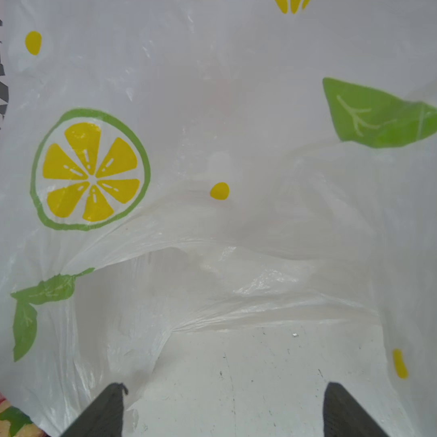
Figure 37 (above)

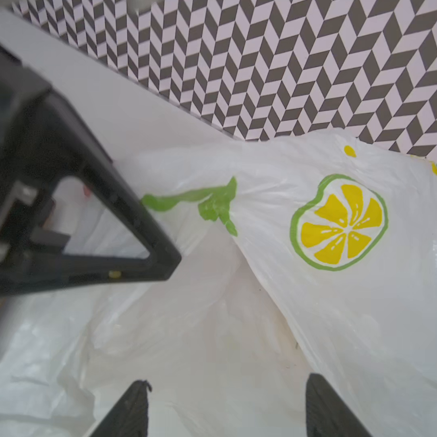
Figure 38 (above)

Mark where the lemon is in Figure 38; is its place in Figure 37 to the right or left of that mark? left
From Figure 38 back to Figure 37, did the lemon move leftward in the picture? yes
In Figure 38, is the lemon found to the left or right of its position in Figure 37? right
